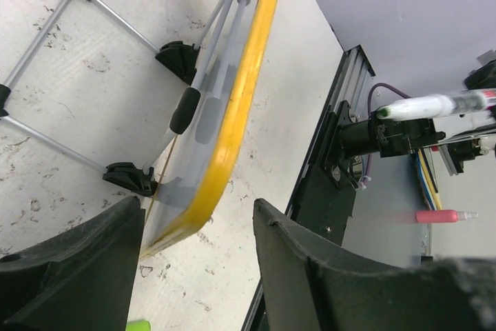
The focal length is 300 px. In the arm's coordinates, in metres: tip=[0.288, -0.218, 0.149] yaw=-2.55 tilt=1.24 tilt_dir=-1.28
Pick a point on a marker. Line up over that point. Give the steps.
Marker: pixel (434, 106)
Spot straight below the gripper: (94, 218)
Gap right in the picture: about 0.048 m
Gap up in the picture: about 0.034 m
Picture right, in the arm's axes = (cos(yaw), sin(yaw)) = (cos(-2.55), sin(-2.55)) = (-0.830, -0.558)
Picture up, in the arm's axes = (-sin(yaw), cos(yaw)) = (0.558, -0.830)
Move = gap right * picture right + gap up * picture up = 0.048 * (-0.830, -0.558) + 0.034 * (0.558, -0.830) = (-0.021, -0.055) m
Target = tip + move = (0.288, -0.218) + (-0.021, -0.055) = (0.267, -0.273) m
Distance to move = sqrt((-0.021)^2 + (-0.055)^2) = 0.059 m
Lined up to begin with (within 0.02 m)? 0.059 >= 0.02, so no
